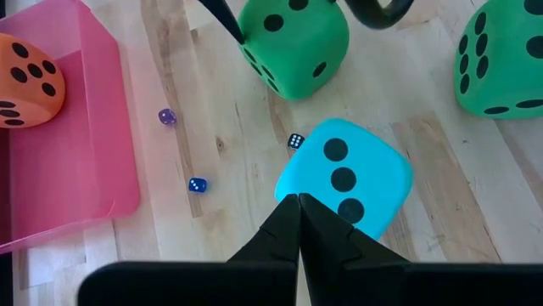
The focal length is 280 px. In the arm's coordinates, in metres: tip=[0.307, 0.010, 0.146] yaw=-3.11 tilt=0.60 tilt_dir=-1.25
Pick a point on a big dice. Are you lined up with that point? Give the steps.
Big dice: pixel (32, 87)
Spot straight below the gripper: (318, 212)
Error right in the image ≈ -0.310 m
Error up in the image ≈ 0.139 m
Image right, in the arm's axes = (cos(yaw), sin(yaw)) = (cos(-3.11), sin(-3.11)) = (-1.000, -0.032)
Image up, in the arm's axes = (-sin(yaw), cos(yaw)) = (0.032, -1.000)
Move = error right × image right + error up × image up = -0.310 × (-1.000, -0.032) + 0.139 × (0.032, -1.000) = (0.314, -0.129) m
Target = tip + move = (0.307, 0.010) + (0.314, -0.129) = (0.621, -0.119) m
Distance to move = √(0.314² + (-0.129)²) = 0.339 m
Lined up (within 0.02 m)? 0.339 ≥ 0.02, so no
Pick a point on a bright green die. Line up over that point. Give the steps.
Bright green die: pixel (294, 30)
Spot straight below the gripper: (318, 212)
Error right in the image ≈ -0.009 m
Error up in the image ≈ 0.141 m
Image right, in the arm's axes = (cos(yaw), sin(yaw)) = (cos(-3.11), sin(-3.11)) = (-1.000, -0.032)
Image up, in the arm's axes = (-sin(yaw), cos(yaw)) = (0.032, -1.000)
Move = error right × image right + error up × image up = -0.009 × (-1.000, -0.032) + 0.141 × (0.032, -1.000) = (0.014, -0.141) m
Target = tip + move = (0.307, 0.010) + (0.014, -0.141) = (0.321, -0.131) m
Distance to move = √(0.014² + (-0.141)²) = 0.142 m
Lined up already (within 0.02 m)? 0.142 ≥ 0.02, so no
